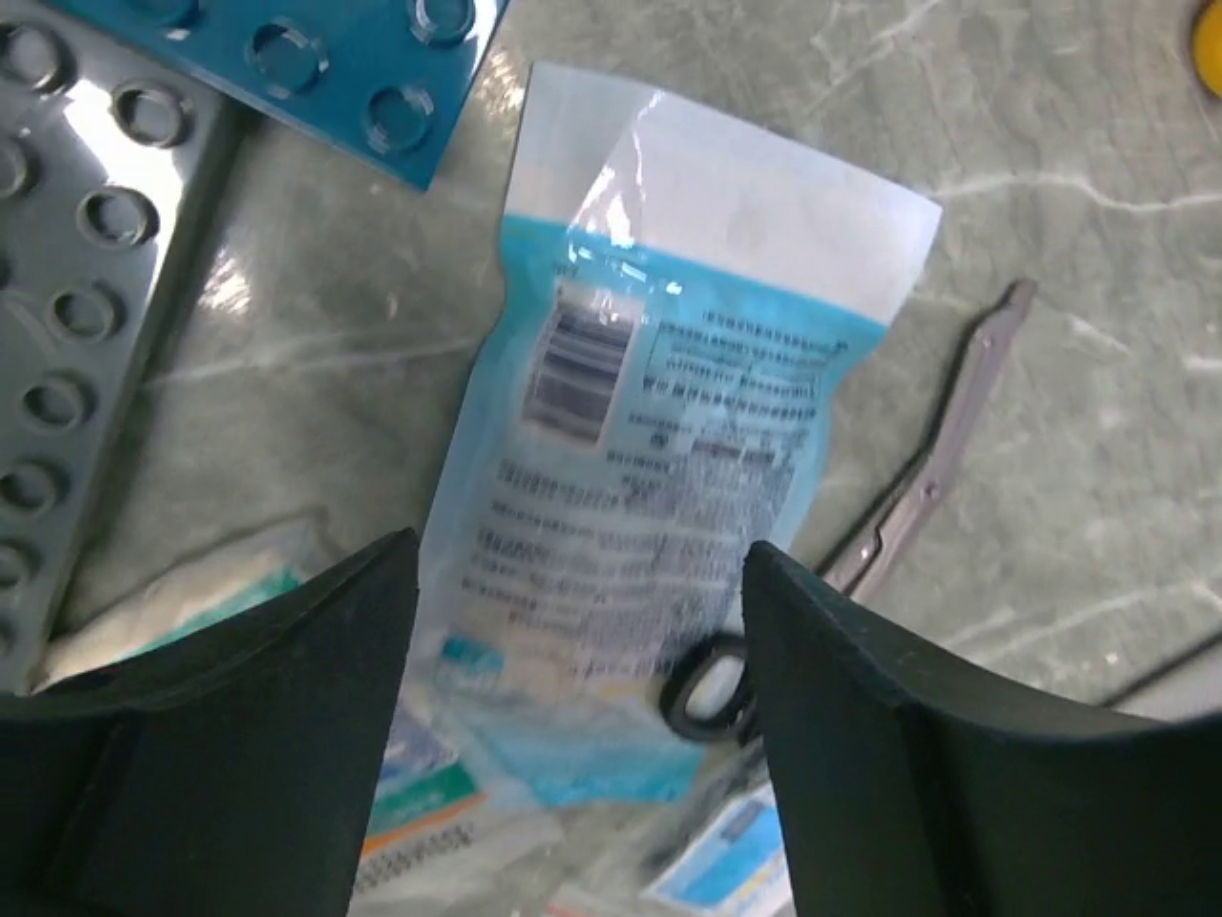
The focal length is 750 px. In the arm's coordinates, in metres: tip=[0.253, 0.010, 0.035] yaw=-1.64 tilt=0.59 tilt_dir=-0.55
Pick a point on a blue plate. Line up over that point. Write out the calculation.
Blue plate: at (287, 67)
Where the gripper would land: (565, 528)
Offset right in the picture: about -0.043 m
Offset up in the picture: about 0.084 m
Picture right, in the arm's axes = (cos(yaw), sin(yaw)) = (cos(-1.64), sin(-1.64)) = (-0.069, -0.998)
Picture up, in the arm's axes = (-sin(yaw), cos(yaw)) = (0.998, -0.069)
Move = offset right * picture right + offset up * picture up = -0.043 * (-0.069, -0.998) + 0.084 * (0.998, -0.069) = (0.087, 0.037) m
New position = tip + move = (0.253, 0.010) + (0.087, 0.037) = (0.340, 0.047) m
Length of the move = sqrt(0.087^2 + 0.037^2) = 0.095 m
Already lined up (within 0.02 m)? 0.095 >= 0.02, so no
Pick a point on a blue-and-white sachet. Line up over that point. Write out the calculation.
Blue-and-white sachet: at (659, 459)
Where the gripper would land: (565, 528)
Offset right in the picture: about 0.020 m
Offset up in the picture: about 0.015 m
Picture right, in the arm's axes = (cos(yaw), sin(yaw)) = (cos(-1.64), sin(-1.64)) = (-0.069, -0.998)
Picture up, in the arm's axes = (-sin(yaw), cos(yaw)) = (0.998, -0.069)
Move = offset right * picture right + offset up * picture up = 0.020 * (-0.069, -0.998) + 0.015 * (0.998, -0.069) = (0.014, -0.021) m
New position = tip + move = (0.253, 0.010) + (0.014, -0.021) = (0.267, -0.011) m
Length of the move = sqrt(0.014^2 + (-0.021)^2) = 0.025 m
Already lined up (within 0.02 m)? 0.025 >= 0.02, so no
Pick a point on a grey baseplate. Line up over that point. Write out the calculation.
Grey baseplate: at (77, 325)
Where the gripper would land: (565, 528)
Offset right in the picture: about -0.079 m
Offset up in the picture: about 0.048 m
Picture right, in the arm's axes = (cos(yaw), sin(yaw)) = (cos(-1.64), sin(-1.64)) = (-0.069, -0.998)
Picture up, in the arm's axes = (-sin(yaw), cos(yaw)) = (0.998, -0.069)
Move = offset right * picture right + offset up * picture up = -0.079 * (-0.069, -0.998) + 0.048 * (0.998, -0.069) = (0.053, 0.076) m
New position = tip + move = (0.253, 0.010) + (0.053, 0.076) = (0.306, 0.086) m
Length of the move = sqrt(0.053^2 + 0.076^2) = 0.093 m
Already lined up (within 0.02 m)? 0.093 >= 0.02, so no
